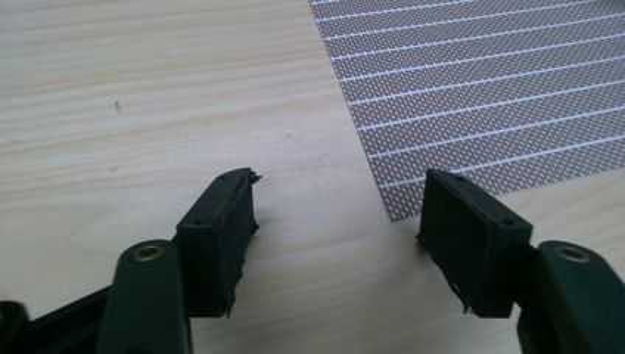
How much farther off is point (581, 81) than point (283, 186) (inches)? Number only.
Answer:
1.0
Camera-to-striped mat seen at (479, 80) range (inches)? Number only.
Answer:
5.5
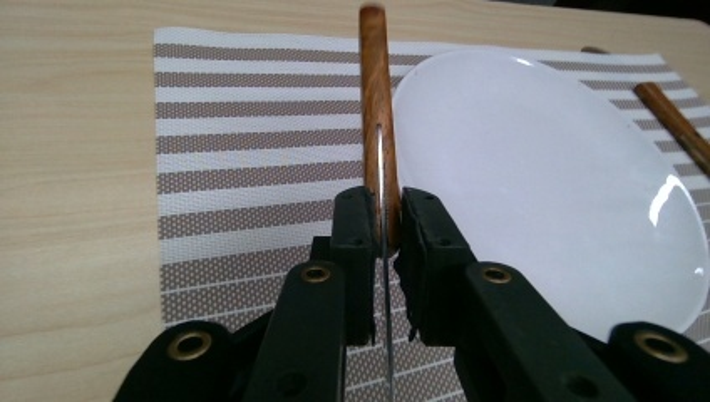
Camera-to-wooden handle seen at (668, 118) range (inches)? Number only.
Answer:
11.6
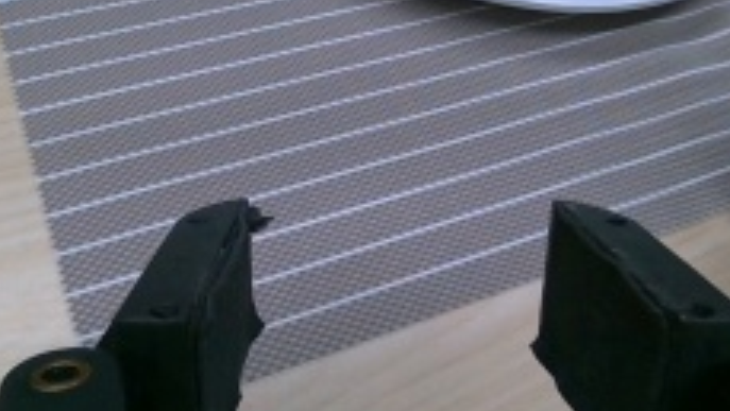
Camera-to-point (253, 352) range (inches)? Number only.
Answer:
6.8
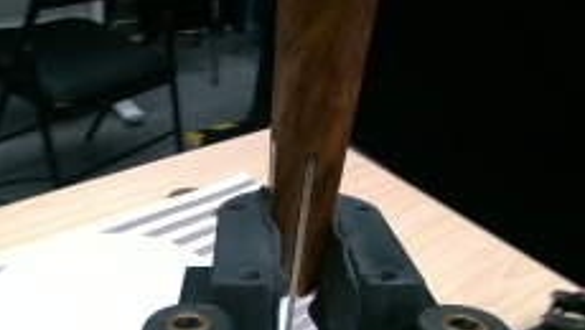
Camera-to-handle seen at (326, 62) range (inches)? Number only.
Answer:
3.0
